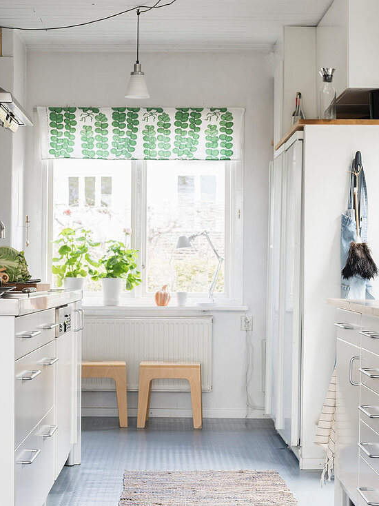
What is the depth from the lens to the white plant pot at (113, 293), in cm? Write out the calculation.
Edge pixels: (111, 277), (111, 306)
Physical size parallel to the image plane ≈ 20.0 cm
Size in the image = 306 − 277 = 29 px
Focal length ≈ 670 px
Distance from the camera = focal length × physical size / size in the image = 670 × 20.0 / 29 = 462.1 cm
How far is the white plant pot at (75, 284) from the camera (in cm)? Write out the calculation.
Edge pixels: (62, 282), (84, 282)
Physical size parallel to the image plane ≈ 15.5 cm
Size in the image = 84 − 62 = 22 px
Distance from the camera = focal length × physical size / size in the image = 670 × 15.5 / 22 = 472.0 cm
